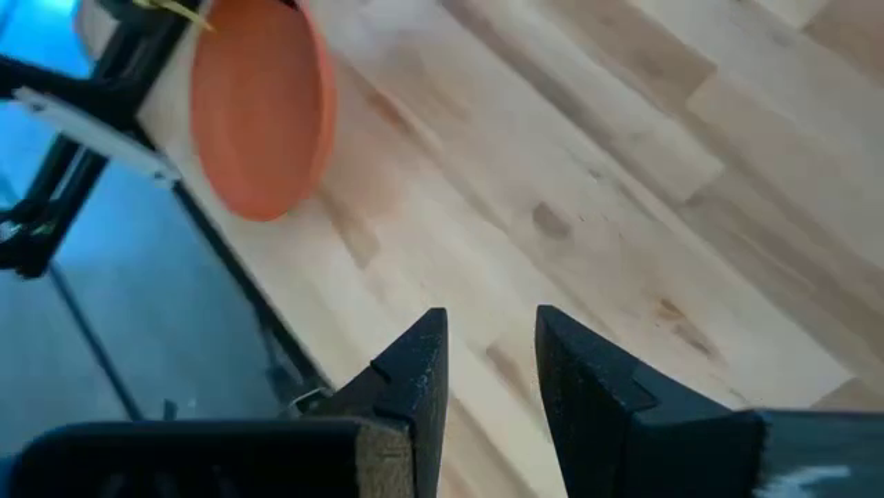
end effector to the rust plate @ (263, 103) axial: 37.1 centimeters
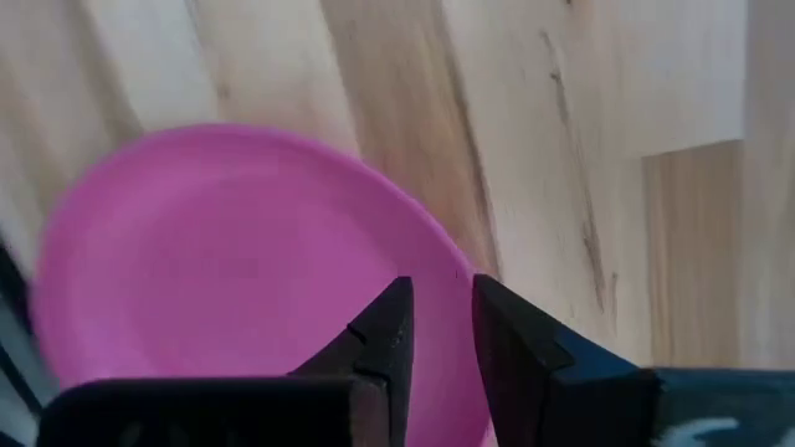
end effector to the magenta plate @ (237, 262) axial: 5.9 centimeters
